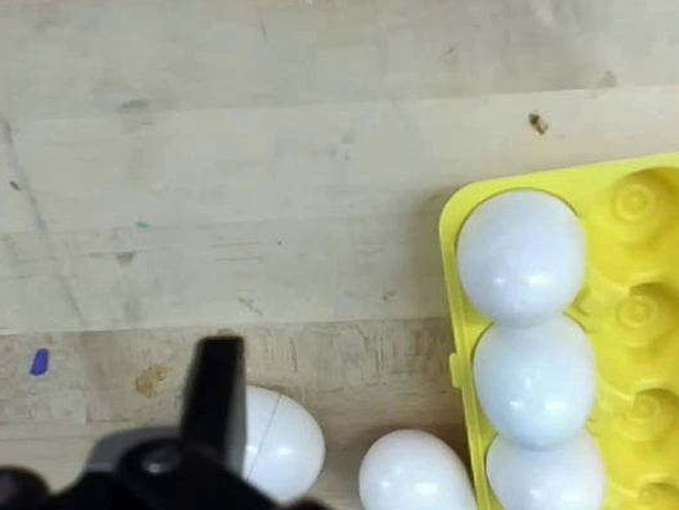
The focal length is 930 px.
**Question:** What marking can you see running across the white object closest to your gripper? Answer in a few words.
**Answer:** A thin seam line

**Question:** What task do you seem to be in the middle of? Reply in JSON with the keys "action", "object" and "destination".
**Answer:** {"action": "place", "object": "white eggs", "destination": "yellow egg tray"}

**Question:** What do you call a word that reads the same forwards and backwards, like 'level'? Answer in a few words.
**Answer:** A palindrome

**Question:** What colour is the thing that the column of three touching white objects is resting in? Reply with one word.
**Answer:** Yellow

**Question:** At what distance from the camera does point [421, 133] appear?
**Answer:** 35.0 cm

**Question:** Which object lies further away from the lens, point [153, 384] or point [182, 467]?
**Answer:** point [153, 384]

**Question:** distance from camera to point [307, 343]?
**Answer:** 39.0 cm

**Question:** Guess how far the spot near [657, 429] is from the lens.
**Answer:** 39.0 cm

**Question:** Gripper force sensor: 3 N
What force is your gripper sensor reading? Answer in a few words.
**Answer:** 3 N

